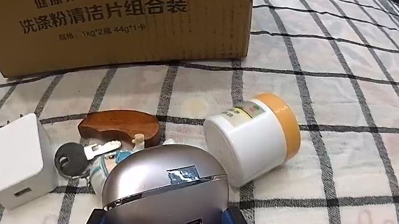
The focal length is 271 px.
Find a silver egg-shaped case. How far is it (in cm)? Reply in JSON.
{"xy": [165, 207], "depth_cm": 9.8}
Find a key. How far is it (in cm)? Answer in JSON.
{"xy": [72, 157], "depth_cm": 16.3}
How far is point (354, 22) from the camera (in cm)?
24.4
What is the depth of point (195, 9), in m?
0.170
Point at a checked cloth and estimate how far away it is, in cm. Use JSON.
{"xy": [357, 194], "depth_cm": 13.2}
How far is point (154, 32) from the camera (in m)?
0.189
